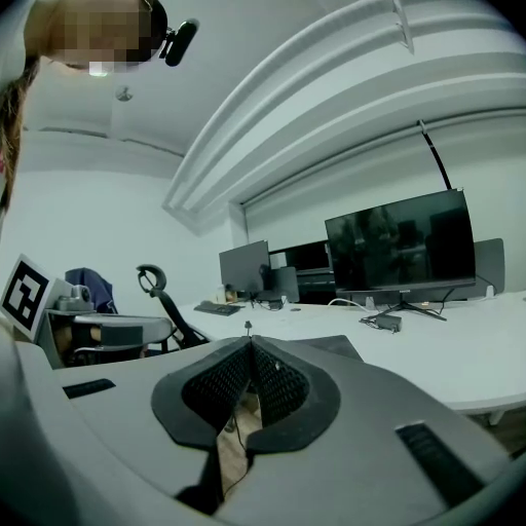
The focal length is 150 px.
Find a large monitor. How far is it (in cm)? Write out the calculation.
Pixel: (245, 265)
Opposite edges: (245, 246), (245, 291)
Span in the image = 291 - 246 = 45 px
Real span: about 35.3 cm
Depth = focal length * real span / span in the image = 150 * 35.3 / 45 = 117.7 cm
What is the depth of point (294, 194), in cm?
124.2
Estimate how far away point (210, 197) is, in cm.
180.6
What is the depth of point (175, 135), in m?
1.956
